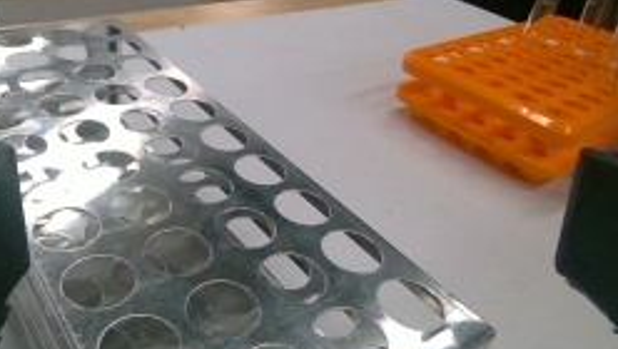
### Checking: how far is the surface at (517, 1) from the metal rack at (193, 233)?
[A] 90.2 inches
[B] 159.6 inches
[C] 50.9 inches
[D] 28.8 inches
[C] 50.9 inches

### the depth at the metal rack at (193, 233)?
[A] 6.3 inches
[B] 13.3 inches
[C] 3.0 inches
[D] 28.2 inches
[A] 6.3 inches

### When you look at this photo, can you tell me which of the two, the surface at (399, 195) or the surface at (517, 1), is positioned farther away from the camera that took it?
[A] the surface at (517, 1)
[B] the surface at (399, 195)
[A] the surface at (517, 1)

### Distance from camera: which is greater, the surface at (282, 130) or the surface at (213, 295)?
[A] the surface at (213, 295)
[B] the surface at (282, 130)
[B] the surface at (282, 130)

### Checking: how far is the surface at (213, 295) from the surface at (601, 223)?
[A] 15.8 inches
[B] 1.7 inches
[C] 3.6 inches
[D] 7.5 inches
[C] 3.6 inches

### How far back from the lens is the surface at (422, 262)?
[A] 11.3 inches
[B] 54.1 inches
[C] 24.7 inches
[A] 11.3 inches

